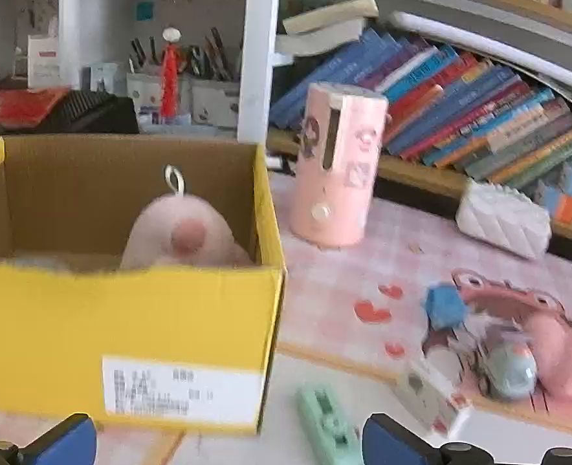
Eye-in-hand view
The z-distance from the camera to the point at column 531, row 438 is 12 inches.
The z-distance from the camera to the point at column 124, row 454 is 10 inches.
The z-distance from the camera to the point at column 120, row 204 is 16 inches.
The z-distance from the camera to the point at column 21, row 35 is 42 inches.
